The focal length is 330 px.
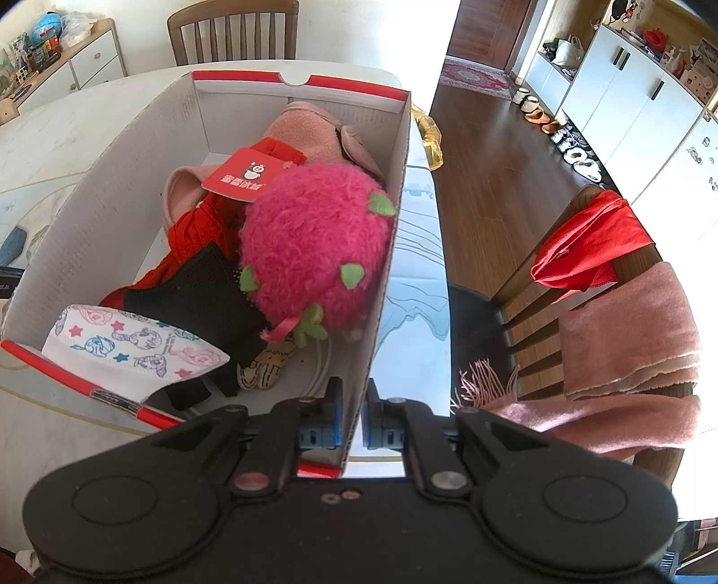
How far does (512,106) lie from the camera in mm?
1915

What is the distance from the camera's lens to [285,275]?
0.496 ft

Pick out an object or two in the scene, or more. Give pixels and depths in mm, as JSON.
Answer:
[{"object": "red tag", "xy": [249, 173], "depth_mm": 186}, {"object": "pink plush", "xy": [314, 243], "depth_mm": 146}]

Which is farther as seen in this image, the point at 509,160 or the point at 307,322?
the point at 509,160

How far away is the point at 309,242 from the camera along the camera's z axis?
0.15 metres

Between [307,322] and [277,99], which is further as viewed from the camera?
[277,99]

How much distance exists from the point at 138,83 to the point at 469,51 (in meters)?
2.71

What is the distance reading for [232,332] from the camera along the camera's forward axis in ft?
0.61

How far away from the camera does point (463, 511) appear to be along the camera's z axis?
0.162 feet

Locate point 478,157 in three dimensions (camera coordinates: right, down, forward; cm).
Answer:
(64.6, -79.5, 153.3)

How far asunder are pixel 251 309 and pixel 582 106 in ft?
7.93

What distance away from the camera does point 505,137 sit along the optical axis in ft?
5.51

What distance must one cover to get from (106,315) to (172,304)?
45 millimetres

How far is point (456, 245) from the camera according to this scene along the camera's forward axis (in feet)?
4.05

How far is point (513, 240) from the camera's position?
128.8 centimetres

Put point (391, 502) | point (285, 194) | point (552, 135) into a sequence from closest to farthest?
1. point (391, 502)
2. point (285, 194)
3. point (552, 135)

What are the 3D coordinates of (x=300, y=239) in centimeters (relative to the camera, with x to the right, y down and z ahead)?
(-2.4, -3.2, 14.7)

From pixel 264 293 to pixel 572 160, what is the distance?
7.394 ft
